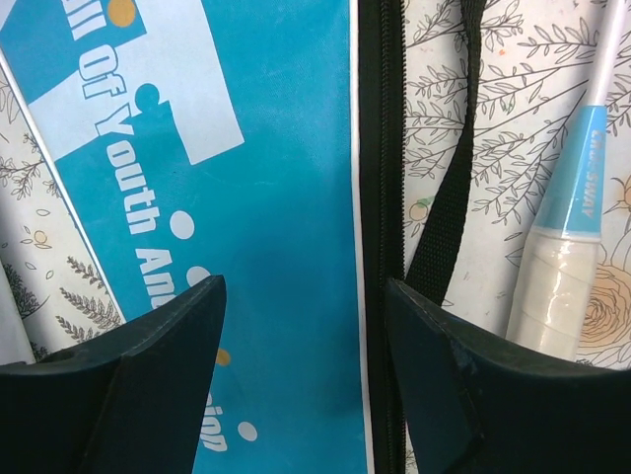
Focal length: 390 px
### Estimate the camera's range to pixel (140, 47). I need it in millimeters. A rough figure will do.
Approximately 149 mm.

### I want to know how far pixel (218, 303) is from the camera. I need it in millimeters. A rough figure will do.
Depth: 140 mm.

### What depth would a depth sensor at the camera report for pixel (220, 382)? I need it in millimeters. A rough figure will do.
I'd estimate 177 mm.

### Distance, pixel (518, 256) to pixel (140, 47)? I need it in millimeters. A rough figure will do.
My estimate is 180 mm.

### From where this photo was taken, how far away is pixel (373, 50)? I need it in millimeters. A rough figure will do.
133 mm, roughly.

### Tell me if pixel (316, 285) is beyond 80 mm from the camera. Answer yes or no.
Yes

